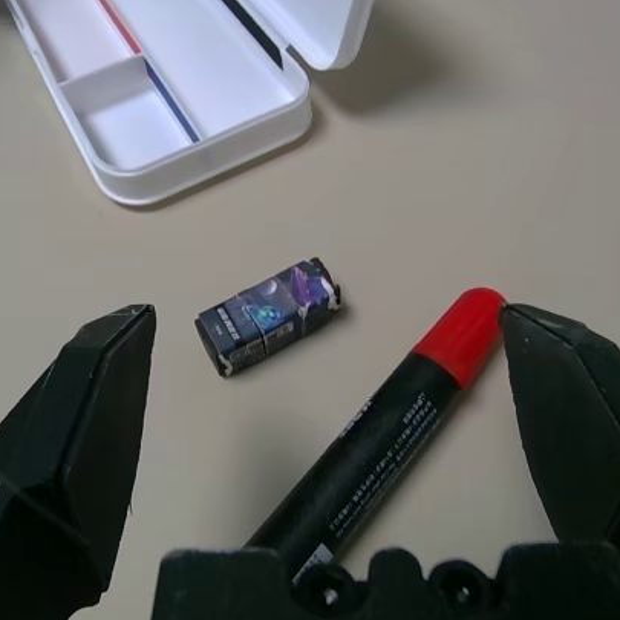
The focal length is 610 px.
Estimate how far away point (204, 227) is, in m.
0.201
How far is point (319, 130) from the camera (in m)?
0.222
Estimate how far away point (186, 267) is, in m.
0.193
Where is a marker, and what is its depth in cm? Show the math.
Location: (389, 424)
Opposite edges: (362, 409), (415, 455)
Apparent span = √((415 − 362)² + (455 − 409)²) = 70 px
True span ≈ 1.7 cm
Depth = focal length × true span ÷ apparent span = 610 × 1.7 ÷ 70 = 14.8 cm
